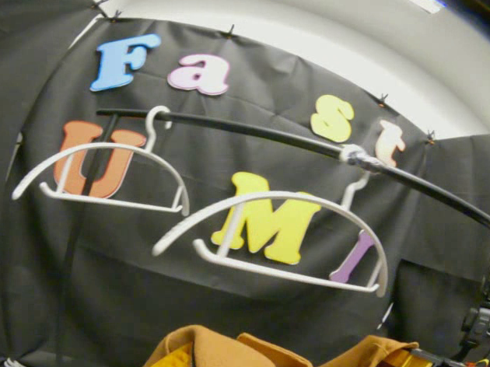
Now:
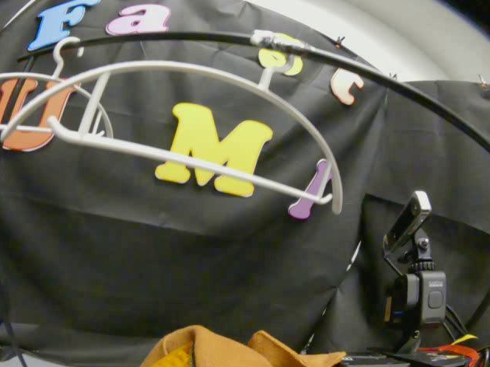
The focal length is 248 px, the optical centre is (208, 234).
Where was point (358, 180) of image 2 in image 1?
[395, 248]
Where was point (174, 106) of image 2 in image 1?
[233, 174]
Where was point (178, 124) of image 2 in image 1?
[236, 192]
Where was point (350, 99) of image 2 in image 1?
[392, 164]
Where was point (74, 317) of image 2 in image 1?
[110, 358]
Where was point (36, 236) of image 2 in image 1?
[88, 281]
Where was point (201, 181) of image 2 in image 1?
[252, 248]
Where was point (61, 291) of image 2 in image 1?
[103, 333]
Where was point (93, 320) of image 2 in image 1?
[129, 363]
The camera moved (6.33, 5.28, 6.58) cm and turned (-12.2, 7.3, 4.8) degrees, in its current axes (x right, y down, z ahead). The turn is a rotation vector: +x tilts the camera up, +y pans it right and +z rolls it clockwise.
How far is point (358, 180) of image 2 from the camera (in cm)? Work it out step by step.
In image 1: (395, 248)
Lens distortion: too large to triangulate
Estimated depth ≈ 82.1 cm
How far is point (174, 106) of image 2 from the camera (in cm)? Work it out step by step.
In image 1: (233, 174)
Lens distortion: too large to triangulate
Estimated depth ≈ 64.6 cm
